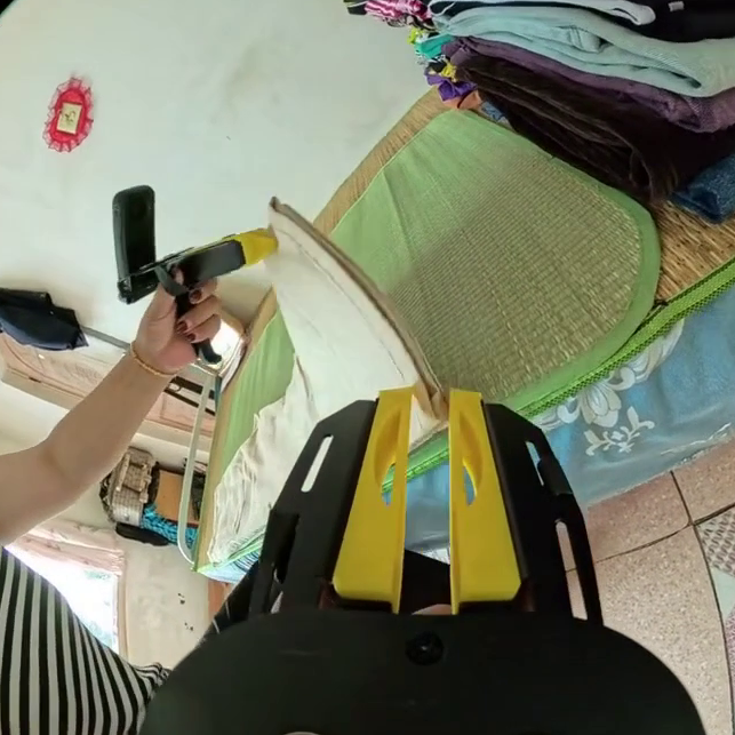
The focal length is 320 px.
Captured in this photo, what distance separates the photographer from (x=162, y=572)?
2.195 metres

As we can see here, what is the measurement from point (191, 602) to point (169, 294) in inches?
123.55

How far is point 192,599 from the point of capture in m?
2.196

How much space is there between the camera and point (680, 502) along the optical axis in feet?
1.227

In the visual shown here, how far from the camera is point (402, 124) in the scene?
75.6 centimetres

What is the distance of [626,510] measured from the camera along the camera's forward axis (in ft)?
1.513

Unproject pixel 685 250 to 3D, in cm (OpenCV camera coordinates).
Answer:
(19.1, -8.1, 12.8)

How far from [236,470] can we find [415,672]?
0.782m

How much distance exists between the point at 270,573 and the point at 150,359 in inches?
14.06

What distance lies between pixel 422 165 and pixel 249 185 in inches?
26.01

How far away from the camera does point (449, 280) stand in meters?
0.320

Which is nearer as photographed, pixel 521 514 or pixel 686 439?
pixel 521 514

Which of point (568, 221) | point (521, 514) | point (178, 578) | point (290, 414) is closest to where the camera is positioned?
point (521, 514)

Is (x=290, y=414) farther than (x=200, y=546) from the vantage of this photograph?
No

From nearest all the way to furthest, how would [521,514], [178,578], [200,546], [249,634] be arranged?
[249,634] → [521,514] → [200,546] → [178,578]

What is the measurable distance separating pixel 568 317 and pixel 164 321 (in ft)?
1.204

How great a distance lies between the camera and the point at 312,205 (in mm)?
996

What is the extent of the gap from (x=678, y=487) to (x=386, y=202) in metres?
0.782

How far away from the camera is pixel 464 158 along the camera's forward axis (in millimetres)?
407

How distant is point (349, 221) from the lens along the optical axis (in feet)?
2.315

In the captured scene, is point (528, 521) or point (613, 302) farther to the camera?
point (613, 302)

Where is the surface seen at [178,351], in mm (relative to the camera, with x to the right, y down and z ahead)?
(-212, -21, 336)

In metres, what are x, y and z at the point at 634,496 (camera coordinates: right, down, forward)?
(0.528, 0.253, 0.460)
